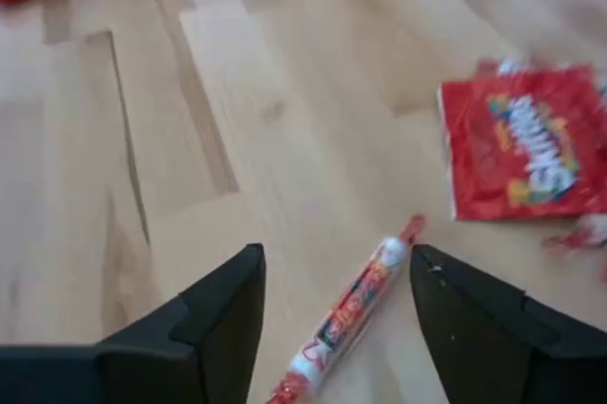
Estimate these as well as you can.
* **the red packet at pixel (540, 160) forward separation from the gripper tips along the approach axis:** 0.072 m
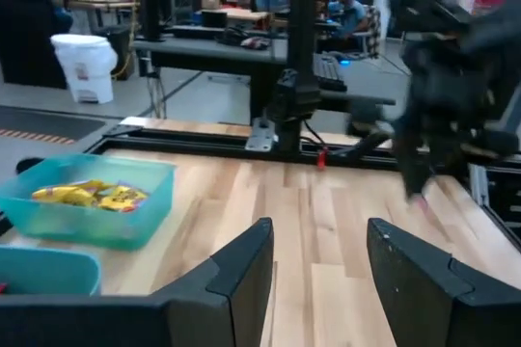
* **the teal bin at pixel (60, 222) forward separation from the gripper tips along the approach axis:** 0.242 m
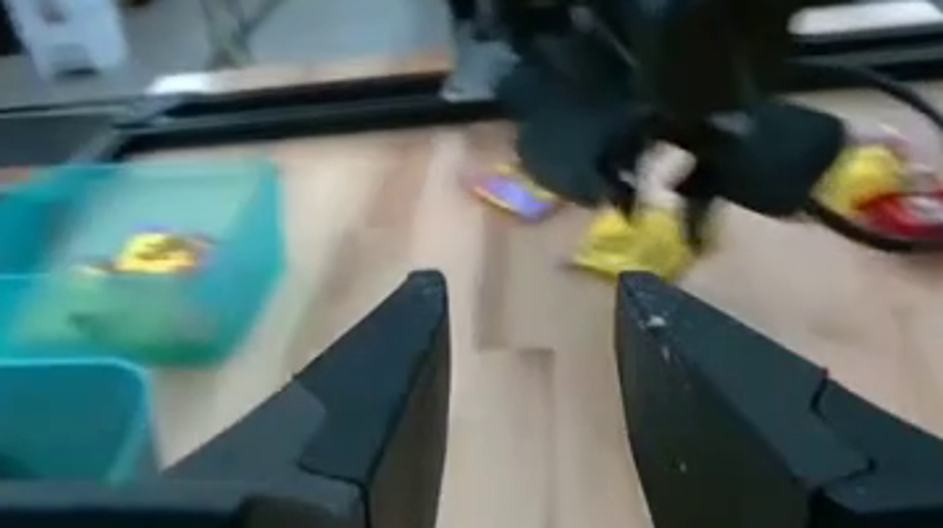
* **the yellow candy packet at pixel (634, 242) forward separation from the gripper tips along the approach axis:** 0.359 m
